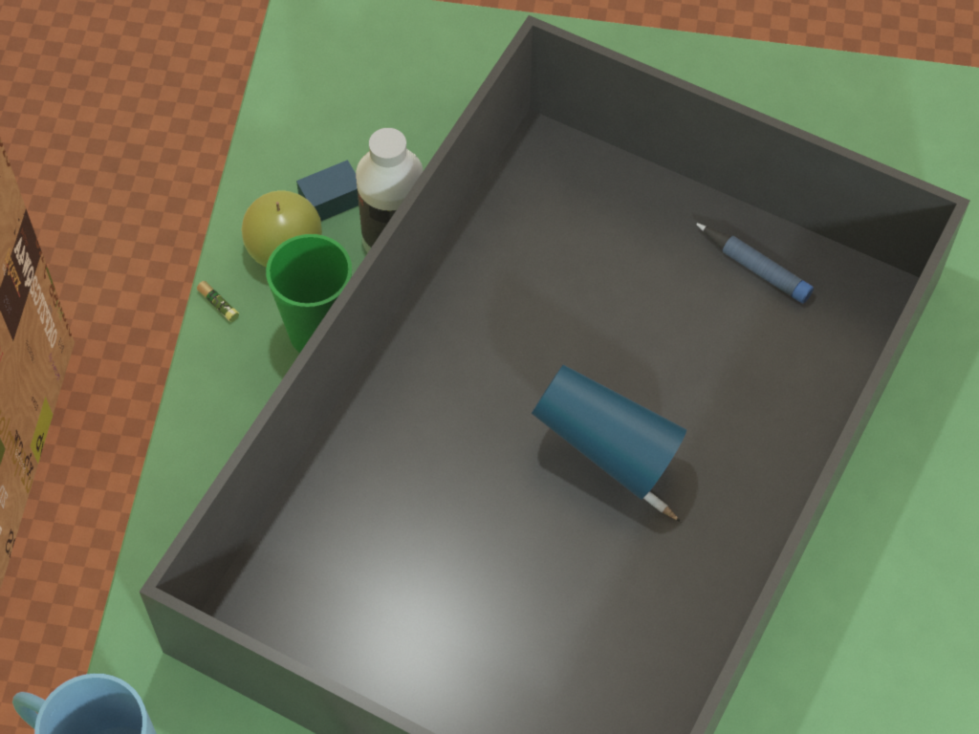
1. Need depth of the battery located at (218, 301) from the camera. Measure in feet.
5.3
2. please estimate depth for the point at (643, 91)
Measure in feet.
5.4
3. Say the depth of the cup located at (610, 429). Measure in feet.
4.9
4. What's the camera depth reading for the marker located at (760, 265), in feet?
5.4
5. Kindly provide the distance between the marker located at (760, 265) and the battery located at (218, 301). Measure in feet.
1.5
